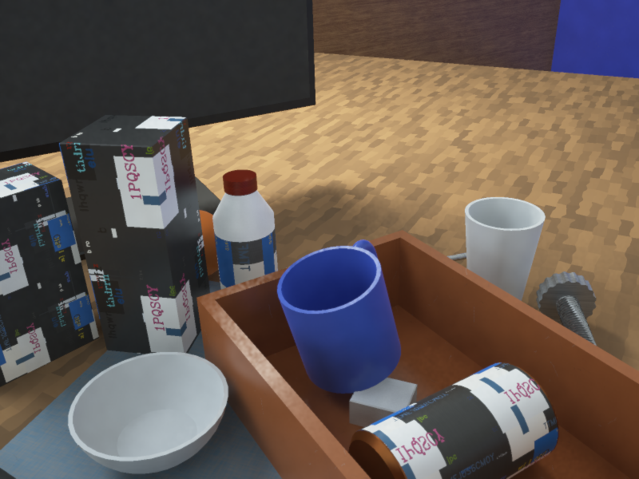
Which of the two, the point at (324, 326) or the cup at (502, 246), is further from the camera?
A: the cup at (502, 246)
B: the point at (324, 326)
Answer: A
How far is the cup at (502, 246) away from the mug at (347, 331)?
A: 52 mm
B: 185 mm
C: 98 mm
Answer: B
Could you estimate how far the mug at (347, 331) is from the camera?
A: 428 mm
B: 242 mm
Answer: A
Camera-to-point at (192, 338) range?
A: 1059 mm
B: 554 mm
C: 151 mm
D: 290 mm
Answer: B
